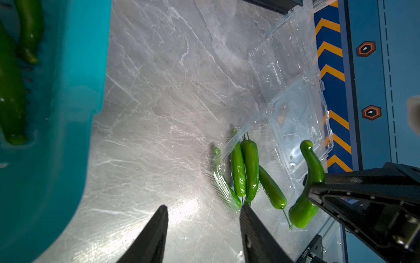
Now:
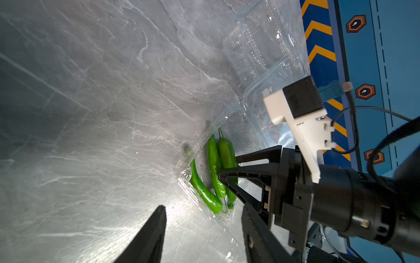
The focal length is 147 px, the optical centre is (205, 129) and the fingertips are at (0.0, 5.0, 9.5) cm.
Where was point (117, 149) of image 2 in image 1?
[157, 141]
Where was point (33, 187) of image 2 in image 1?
[91, 166]
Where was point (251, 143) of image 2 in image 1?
[265, 149]
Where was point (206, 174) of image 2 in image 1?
[227, 173]
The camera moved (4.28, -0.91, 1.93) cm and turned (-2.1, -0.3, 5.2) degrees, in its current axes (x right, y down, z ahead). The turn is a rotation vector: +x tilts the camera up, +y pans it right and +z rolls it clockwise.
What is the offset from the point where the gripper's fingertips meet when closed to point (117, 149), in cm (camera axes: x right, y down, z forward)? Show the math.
Match in image 1: (157, 141)
Lens distortion: small
With the camera's turn undone = (157, 141) rotated by (2.1, 0.3, -5.2) degrees = (159, 140)
Parallax in x = 159 - 117 = 42 px
Pixels from centre = 159 - 205 = -46 px
Depth = (focal length * move right - pixels from centre * move ahead) / parallax = (147 * 4.28 - (-46) * 1.93) / 42 = (629.16 - (-88.78)) / 42 = 717.94 / 42 = 17.1 cm
Right of the camera = (x - centre x) * depth / focal length = (117 - 205) * 17.1 / 147 = -10.2 cm
Down from the camera = (y - centre y) * depth / focal length = (149 - 129) * 17.1 / 147 = 2.3 cm
Offset = (right, down, depth) - fingertips = (-10.2, 2.3, 17.1) - (0.0, 5.0, 9.5) = (-10.2, -2.7, 7.6) cm
Between the fingers? no
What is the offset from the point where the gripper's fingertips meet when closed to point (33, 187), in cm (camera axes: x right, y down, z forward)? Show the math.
Match in image 1: (91, 166)
Lens distortion: small
With the camera's turn undone = (91, 166) rotated by (2.1, 0.3, -5.2) degrees = (97, 170)
Parallax in x = 97 - 33 = 64 px
Pixels from centre = 97 - 205 = -108 px
Depth = (focal length * move right - pixels from centre * move ahead) / parallax = (147 * 4.28 - (-108) * 1.93) / 64 = (629.16 - (-208.44)) / 64 = 837.6 / 64 = 13.1 cm
Right of the camera ≈ -15.4 cm
Down from the camera ≈ 4.9 cm
Offset = (right, down, depth) - fingertips = (-15.4, 4.9, 13.1) - (0.0, 5.0, 9.5) = (-15.4, -0.1, 3.6) cm
Between the fingers? no
